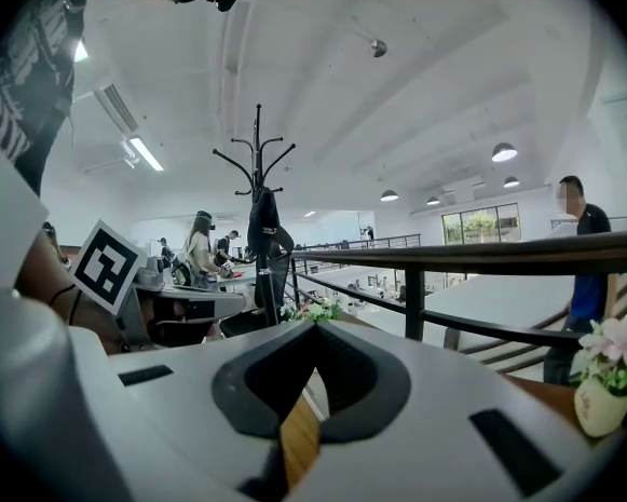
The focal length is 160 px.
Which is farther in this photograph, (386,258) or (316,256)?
(316,256)

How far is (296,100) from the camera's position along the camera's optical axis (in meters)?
2.198

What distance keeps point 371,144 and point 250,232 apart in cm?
420.6

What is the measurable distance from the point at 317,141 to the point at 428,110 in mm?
2558

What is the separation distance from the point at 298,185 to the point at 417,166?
3.693 metres

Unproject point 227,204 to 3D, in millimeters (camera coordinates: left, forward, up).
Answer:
(2322, 3967, 1226)

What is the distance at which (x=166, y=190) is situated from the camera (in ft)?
10.460

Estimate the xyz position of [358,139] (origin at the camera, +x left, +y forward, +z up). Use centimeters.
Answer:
(-108.3, 331.4, 263.9)

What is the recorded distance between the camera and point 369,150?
3697mm

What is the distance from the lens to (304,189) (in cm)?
424.7

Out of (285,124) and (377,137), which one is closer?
(285,124)

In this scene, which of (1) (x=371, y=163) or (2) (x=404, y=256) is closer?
(2) (x=404, y=256)

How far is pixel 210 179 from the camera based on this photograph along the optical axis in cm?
353.6

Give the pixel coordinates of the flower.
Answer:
(314, 311)

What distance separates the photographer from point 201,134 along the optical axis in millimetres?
2378

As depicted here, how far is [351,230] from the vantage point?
5.273 m

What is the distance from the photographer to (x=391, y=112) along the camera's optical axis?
243.4 centimetres

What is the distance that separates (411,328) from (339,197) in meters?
4.546
